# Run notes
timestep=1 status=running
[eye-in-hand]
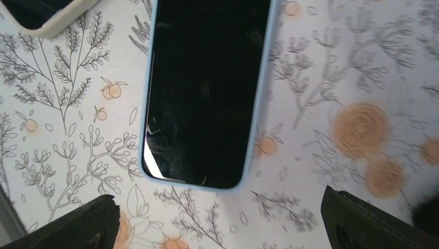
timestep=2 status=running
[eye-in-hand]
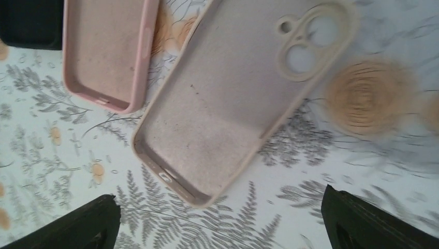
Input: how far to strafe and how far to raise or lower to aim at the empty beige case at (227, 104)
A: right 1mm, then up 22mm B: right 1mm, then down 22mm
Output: A
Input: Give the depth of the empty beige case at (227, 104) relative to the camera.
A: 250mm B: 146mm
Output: B
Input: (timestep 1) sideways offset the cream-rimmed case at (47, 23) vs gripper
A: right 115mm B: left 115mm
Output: B
